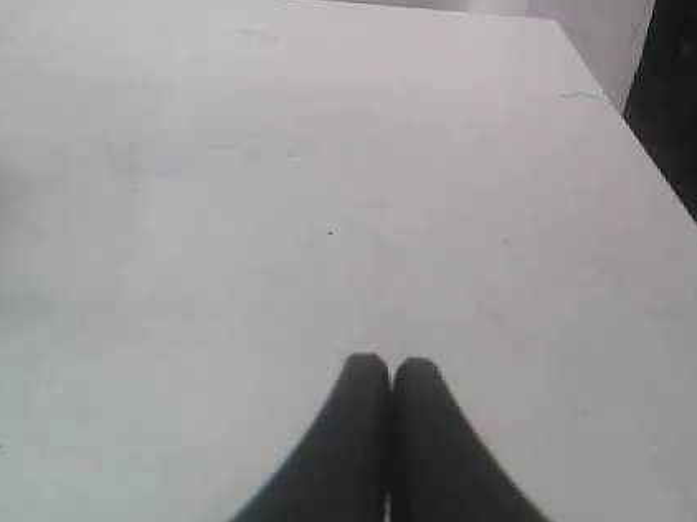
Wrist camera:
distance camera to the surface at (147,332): 358 millimeters.
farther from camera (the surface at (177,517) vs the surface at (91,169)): The surface at (91,169).
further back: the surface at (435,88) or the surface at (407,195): The surface at (435,88).
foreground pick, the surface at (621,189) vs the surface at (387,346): The surface at (387,346).
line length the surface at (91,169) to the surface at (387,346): 206 millimeters.
